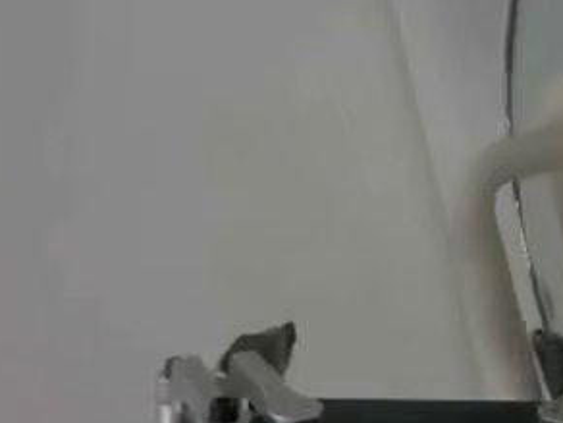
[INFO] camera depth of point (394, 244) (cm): 55.1
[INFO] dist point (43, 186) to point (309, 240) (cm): 22.6
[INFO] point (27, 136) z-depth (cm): 57.3
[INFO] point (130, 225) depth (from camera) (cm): 56.4
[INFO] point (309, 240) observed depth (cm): 55.5
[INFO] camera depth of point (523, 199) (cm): 32.3
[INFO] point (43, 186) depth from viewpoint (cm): 57.0
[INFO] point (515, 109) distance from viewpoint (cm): 30.3
